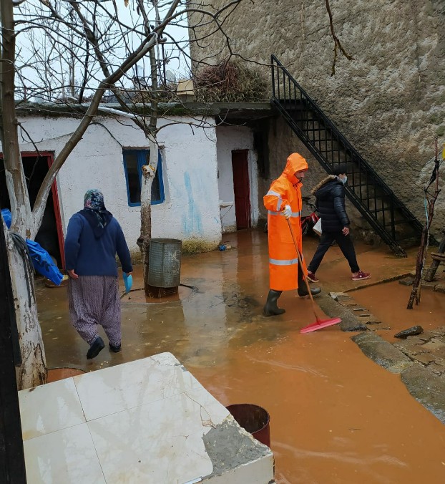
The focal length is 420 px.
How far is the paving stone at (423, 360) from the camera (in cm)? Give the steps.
Endpoints: (412, 356), (435, 360)
Actual size: about 21.1 cm
Size in the image = sqrt((435 - 412)^2 + (360 - 356)^2) = 23 px
Depth = focal length * actual size / size in the image = 420 * 21.1 / 23 = 385.3 cm
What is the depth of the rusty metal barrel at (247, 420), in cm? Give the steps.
Endpoints: (226, 407), (270, 444)
Actual size: about 37.1 cm
Size in the image = sqrt((270 - 226)^2 + (444 - 407)^2) = 57 px
Depth = focal length * actual size / size in the image = 420 * 37.1 / 57 = 273.4 cm
